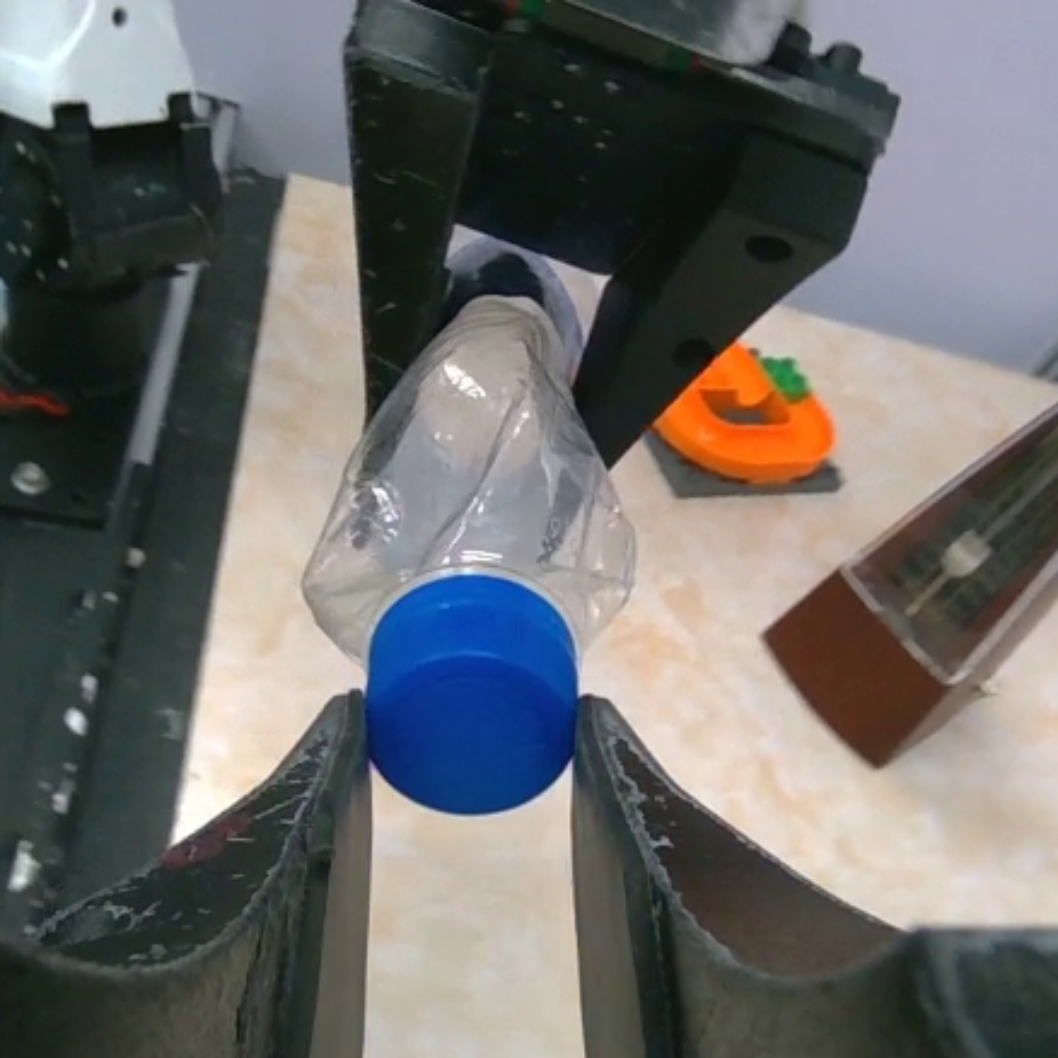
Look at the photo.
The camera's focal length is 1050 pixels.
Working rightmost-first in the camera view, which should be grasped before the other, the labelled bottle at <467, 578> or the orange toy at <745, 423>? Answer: the orange toy
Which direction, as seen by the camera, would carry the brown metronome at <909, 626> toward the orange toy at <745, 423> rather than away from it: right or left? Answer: left
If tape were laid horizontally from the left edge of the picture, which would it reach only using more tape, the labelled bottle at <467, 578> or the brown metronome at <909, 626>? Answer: the brown metronome
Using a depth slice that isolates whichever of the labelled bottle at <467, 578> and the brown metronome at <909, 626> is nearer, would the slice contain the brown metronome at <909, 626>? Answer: no
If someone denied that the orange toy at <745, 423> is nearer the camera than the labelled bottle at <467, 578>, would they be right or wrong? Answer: right
